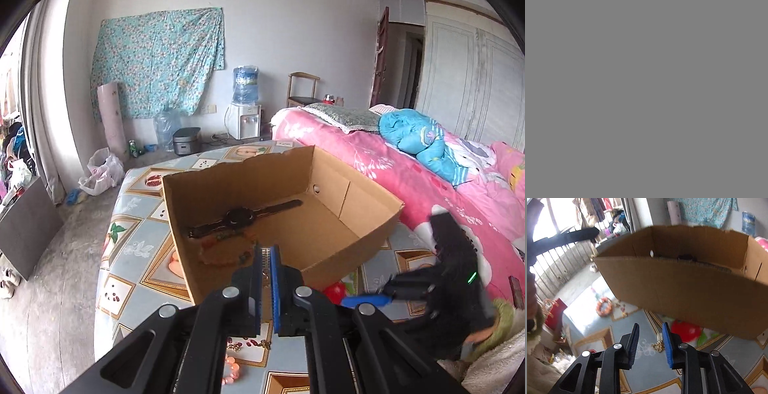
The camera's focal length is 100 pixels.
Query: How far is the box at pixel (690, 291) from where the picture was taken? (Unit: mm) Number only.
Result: 97
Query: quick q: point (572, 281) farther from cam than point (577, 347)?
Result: yes
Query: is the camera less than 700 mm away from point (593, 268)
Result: no
